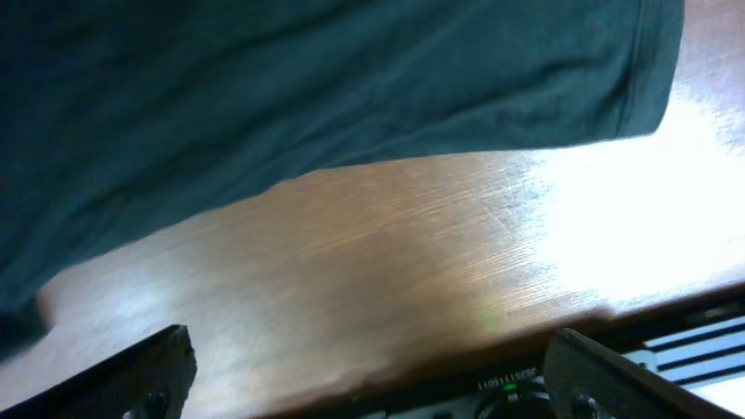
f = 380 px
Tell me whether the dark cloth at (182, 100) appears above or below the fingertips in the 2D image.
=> Above.
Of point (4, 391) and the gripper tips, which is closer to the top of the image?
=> The gripper tips.
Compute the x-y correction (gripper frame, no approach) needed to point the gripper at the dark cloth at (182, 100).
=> Left: 11.5 cm and up: 3.6 cm.
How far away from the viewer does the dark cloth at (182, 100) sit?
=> 22.8 cm.
